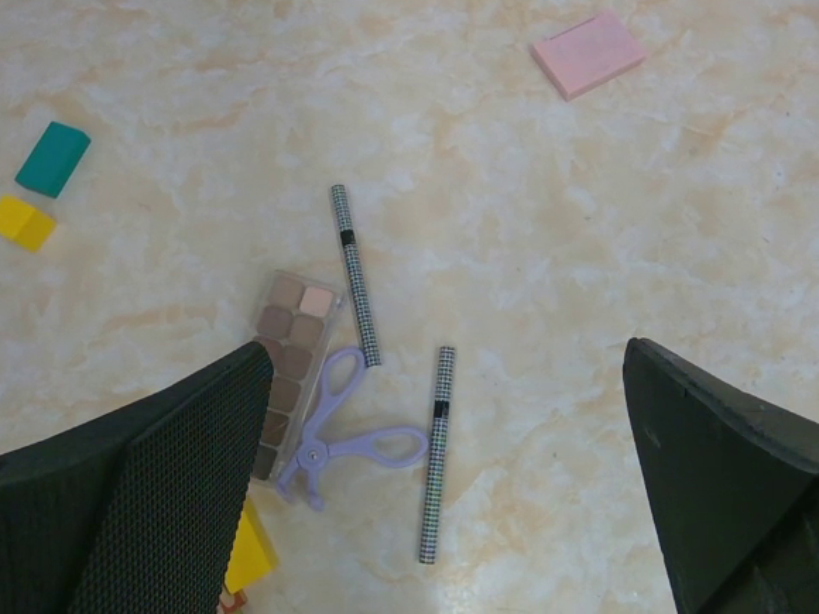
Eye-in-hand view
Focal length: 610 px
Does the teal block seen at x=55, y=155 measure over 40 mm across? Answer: no
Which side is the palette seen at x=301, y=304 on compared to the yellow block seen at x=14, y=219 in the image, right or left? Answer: right
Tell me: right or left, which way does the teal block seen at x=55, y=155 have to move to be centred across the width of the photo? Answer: right
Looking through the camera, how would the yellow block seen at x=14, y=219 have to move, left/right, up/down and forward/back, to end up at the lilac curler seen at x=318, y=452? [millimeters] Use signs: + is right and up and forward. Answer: (201, -143, -22)
